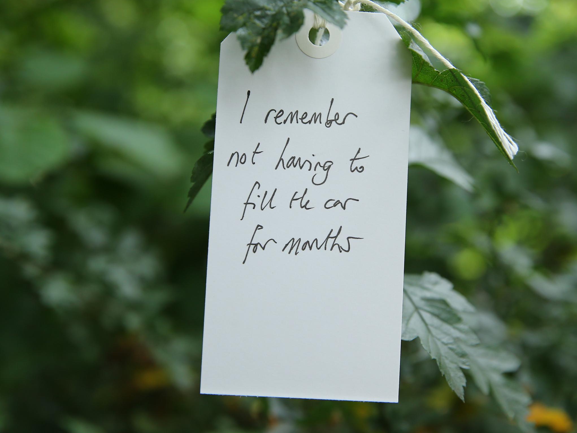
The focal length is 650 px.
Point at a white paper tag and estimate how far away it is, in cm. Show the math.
Location: (309, 218)
Edge pixels: (293, 395), (350, 12)
Apparent span = sqrt((350 - 293)^2 + (395 - 12)^2) = 387 px
Real span: about 12.1 cm
Depth = focal length * real span / apparent span = 650 * 12.1 / 387 = 20.3 cm
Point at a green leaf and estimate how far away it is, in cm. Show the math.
Location: (454, 89)
Edge pixels: (399, 32), (514, 165)
Apparent span = sqrt((514 - 399)^2 + (165 - 32)^2) = 176 px
Real span: about 5.3 cm
Depth = focal length * real span / apparent span = 650 * 5.3 / 176 = 19.6 cm
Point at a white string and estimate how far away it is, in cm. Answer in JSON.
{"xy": [427, 45], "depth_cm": 20.0}
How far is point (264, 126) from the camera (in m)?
0.205
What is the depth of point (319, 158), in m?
0.205
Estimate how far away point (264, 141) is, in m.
0.205
